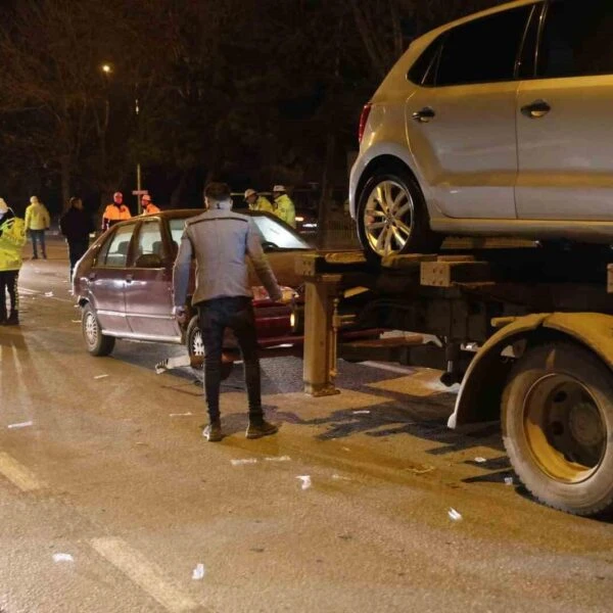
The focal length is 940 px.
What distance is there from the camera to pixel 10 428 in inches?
294

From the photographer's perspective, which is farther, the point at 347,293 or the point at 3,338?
the point at 3,338

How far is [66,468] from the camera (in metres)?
6.34

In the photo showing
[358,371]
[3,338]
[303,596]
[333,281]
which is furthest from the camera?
[3,338]

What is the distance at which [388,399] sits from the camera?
8.34 m

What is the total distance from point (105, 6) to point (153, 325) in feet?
105

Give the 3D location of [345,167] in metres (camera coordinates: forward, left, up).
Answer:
(31.19, -1.30, 4.61)

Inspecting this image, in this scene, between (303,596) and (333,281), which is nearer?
(303,596)

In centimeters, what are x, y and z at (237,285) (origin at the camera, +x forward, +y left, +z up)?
(691, 50, 15)

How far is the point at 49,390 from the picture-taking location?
8.95m

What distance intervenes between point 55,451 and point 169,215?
357cm

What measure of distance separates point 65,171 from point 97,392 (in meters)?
39.3

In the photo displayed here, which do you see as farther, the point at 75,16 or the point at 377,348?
the point at 75,16

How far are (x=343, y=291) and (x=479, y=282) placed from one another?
1.25 m

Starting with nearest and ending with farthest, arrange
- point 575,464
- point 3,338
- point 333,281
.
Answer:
point 575,464
point 333,281
point 3,338

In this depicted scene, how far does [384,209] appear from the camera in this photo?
21.7ft

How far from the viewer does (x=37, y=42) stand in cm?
4206

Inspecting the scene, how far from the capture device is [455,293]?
605 centimetres

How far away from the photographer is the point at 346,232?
96.8 feet

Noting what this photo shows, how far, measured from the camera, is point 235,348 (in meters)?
8.42

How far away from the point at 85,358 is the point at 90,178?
3702cm

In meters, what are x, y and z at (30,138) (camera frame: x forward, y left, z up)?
(47.00, 13.75, 8.36)

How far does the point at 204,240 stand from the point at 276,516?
2377 millimetres
